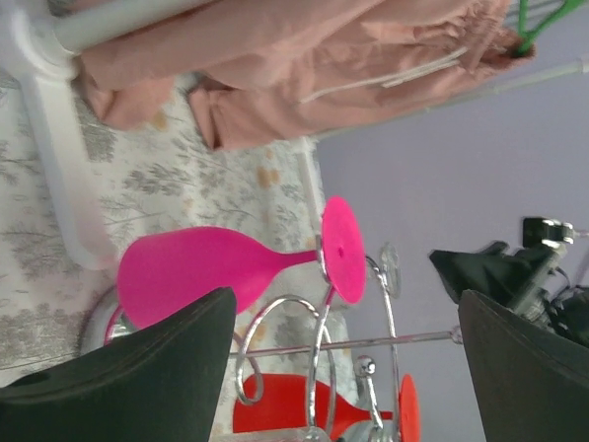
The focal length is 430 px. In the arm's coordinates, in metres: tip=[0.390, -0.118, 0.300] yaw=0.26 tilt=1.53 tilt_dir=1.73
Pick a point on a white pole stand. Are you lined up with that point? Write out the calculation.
White pole stand: at (34, 58)
Spot straight below the gripper: left of the picture
Gap right in the picture ~ -0.034 m, ignoring height (the point only appears right of the landing spot because of the viewpoint)
Gap up in the picture ~ 0.231 m
Picture right, in the arm's axes = (cos(yaw), sin(yaw)) = (cos(0.26), sin(0.26)) = (0.966, 0.257)
Picture up, in the arm's axes = (-sin(yaw), cos(yaw)) = (-0.257, 0.966)
Move = gap right * picture right + gap up * picture up = -0.034 * (0.966, 0.257) + 0.231 * (-0.257, 0.966) = (-0.092, 0.214) m
New position = tip + move = (0.390, -0.118) + (-0.092, 0.214) = (0.298, 0.096) m
Distance to move = sqrt((-0.092)**2 + 0.214**2) = 0.233 m
Lined up (within 0.02 m)? 0.233 >= 0.02, so no
